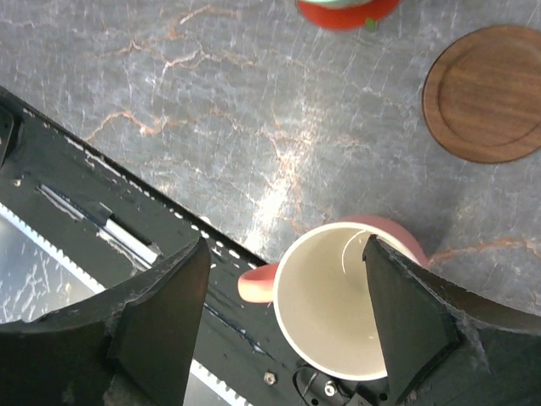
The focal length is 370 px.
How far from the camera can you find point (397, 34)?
0.854 feet

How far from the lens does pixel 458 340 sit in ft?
0.215

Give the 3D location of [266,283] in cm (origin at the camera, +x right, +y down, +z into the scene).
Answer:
(-0.2, 4.8, 22.1)

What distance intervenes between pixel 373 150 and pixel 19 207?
40.0 cm

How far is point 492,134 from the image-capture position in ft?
0.779

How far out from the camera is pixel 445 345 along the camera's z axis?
71 millimetres

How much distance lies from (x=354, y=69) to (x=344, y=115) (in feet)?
0.114

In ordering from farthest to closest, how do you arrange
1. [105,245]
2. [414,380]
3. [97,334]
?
[105,245], [414,380], [97,334]

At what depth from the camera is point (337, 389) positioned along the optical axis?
29.2 centimetres

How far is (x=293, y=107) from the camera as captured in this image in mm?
296

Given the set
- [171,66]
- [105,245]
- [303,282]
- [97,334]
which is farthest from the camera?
[105,245]

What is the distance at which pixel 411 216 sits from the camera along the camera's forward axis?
0.265 metres

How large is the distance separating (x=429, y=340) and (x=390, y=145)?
8.24 inches

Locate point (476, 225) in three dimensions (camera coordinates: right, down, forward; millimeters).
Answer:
(144, 15, 248)

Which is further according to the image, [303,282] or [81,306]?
[303,282]

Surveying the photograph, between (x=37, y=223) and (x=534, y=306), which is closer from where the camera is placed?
(x=534, y=306)

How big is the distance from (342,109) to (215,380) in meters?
0.266

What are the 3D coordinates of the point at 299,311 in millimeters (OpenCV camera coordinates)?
(17, 61, 208)

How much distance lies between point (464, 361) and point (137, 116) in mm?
356

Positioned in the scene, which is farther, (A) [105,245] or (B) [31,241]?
(B) [31,241]

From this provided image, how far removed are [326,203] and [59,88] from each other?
12.34 inches

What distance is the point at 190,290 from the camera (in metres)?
0.121

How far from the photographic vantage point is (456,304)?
7.9 cm
